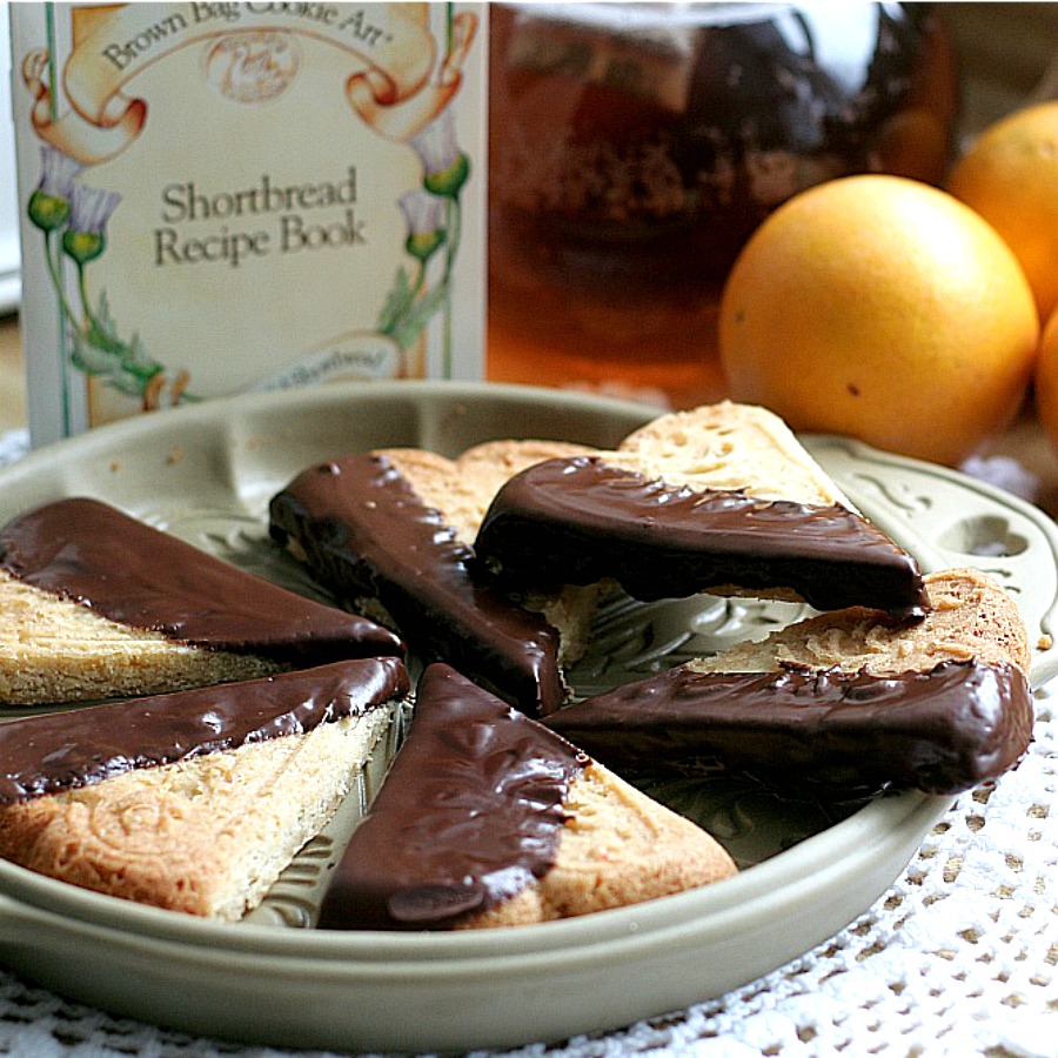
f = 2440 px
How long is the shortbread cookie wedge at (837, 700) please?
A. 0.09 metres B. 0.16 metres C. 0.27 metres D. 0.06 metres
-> A.
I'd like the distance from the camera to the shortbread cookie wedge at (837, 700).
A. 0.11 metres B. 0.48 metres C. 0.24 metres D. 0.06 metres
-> B.
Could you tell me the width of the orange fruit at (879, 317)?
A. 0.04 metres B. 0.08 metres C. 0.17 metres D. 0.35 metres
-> B.
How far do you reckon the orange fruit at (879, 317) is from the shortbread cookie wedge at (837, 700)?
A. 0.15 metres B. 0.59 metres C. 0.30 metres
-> A.
